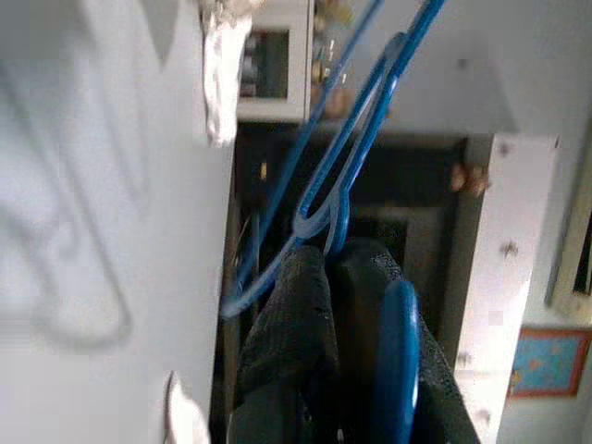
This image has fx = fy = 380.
> What depth does the camera see the point at 66,85 at (inches)? Roughly is fine.
About 8 in
> Is the separation between the point at 234,41 and the camera under 40 in?
Yes
> Roughly how far is the point at 190,128 from the point at 66,85 in the actual scene (inches)? Roughly is fine.
About 12 in
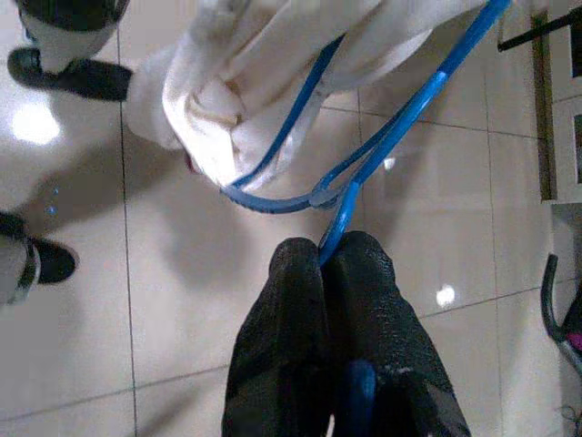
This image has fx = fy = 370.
> What depth does the camera see the point at 46,101 at (inches)? Roughly is fine.
About 23 in
> Is the separation between the point at 173,361 and the camera under 20 in?
No
> Roughly how far is the point at 211,292 from the point at 125,155 in the actual scene (inches)? Roughly is fine.
About 12 in
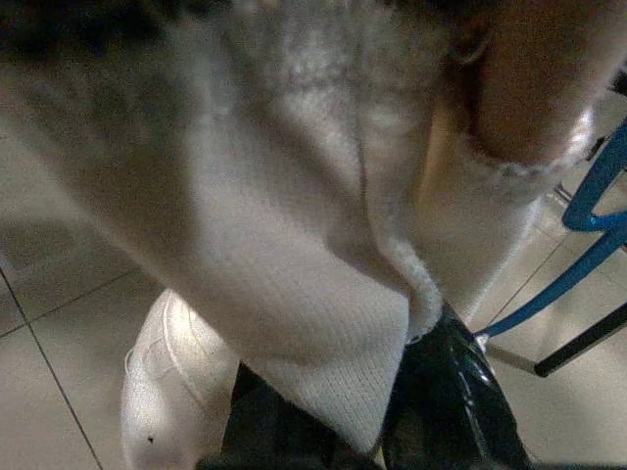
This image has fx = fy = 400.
> What depth does the camera see the white knit @ 294,256 at (inches)? Roughly is fine.
About 2 in
> Is the separation between the point at 281,401 and the camera under 5.3 in?
Yes
> Roughly how far is the white knit @ 294,256 from the point at 581,340 in the actual scene (inches)? Roughly is fine.
About 35 in
